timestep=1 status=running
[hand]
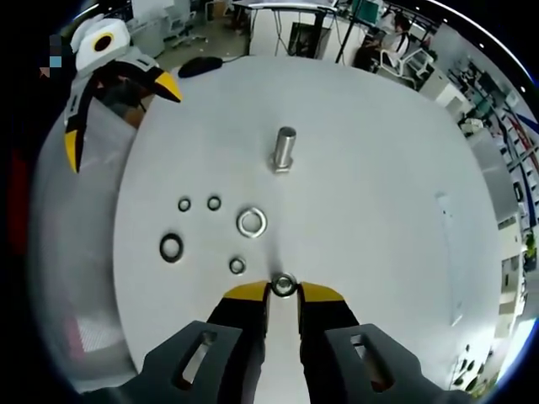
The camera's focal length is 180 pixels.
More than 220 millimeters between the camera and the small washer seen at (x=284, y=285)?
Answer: No
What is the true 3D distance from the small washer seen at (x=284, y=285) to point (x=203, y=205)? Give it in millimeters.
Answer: 140 millimeters
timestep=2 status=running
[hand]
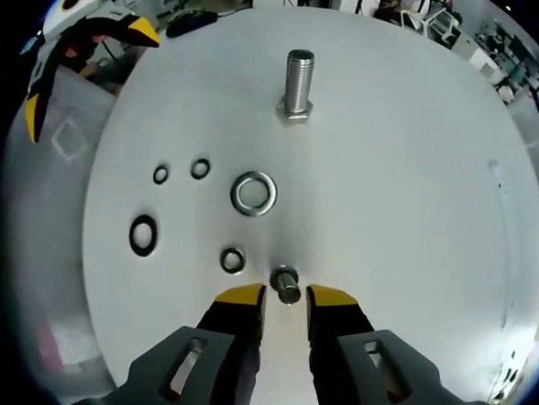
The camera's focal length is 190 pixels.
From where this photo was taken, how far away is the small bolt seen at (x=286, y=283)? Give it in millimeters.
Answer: 116 millimeters
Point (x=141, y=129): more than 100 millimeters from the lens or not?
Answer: Yes
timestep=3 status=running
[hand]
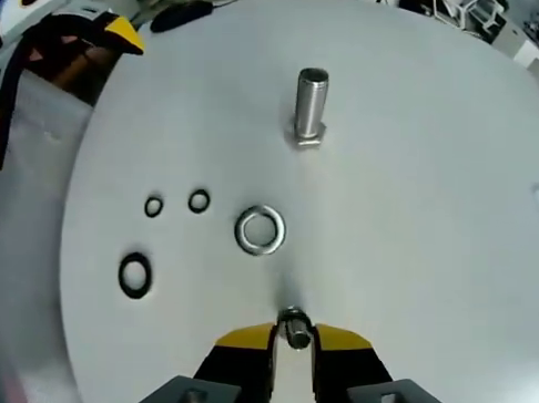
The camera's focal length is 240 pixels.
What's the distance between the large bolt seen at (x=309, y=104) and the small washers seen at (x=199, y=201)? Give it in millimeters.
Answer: 104 millimeters
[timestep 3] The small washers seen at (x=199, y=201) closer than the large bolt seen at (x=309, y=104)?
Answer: No
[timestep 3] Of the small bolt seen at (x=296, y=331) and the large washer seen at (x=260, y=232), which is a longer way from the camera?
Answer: The large washer
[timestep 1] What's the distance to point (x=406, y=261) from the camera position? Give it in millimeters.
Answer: 204 millimeters
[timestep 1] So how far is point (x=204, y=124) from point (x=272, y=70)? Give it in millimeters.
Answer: 226 millimeters
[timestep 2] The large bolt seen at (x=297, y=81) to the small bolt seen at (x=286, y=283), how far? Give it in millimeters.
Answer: 141 millimeters
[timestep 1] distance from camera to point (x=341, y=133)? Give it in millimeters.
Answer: 271 millimeters
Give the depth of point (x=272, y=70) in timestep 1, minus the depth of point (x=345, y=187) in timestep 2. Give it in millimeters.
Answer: 184 millimeters
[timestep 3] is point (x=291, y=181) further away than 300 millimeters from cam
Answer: No
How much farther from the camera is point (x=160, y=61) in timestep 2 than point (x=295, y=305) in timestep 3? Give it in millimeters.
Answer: 80 millimeters
